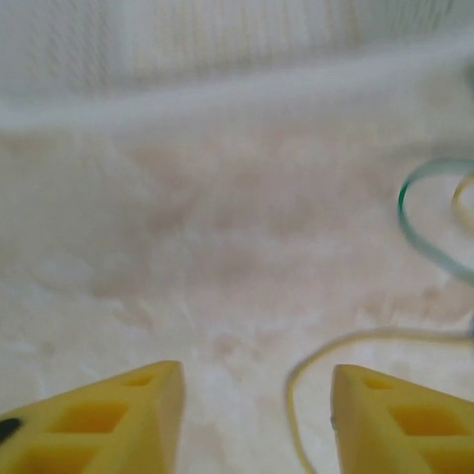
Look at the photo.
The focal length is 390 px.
How much more forward travel do the fingers need to be level with the white basket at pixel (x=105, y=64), in centimeters? -> 24 cm
If the end effector should aim straight at the white basket, what in-plane move is needed, in centimeters? -> Left: 11 cm and up: 6 cm
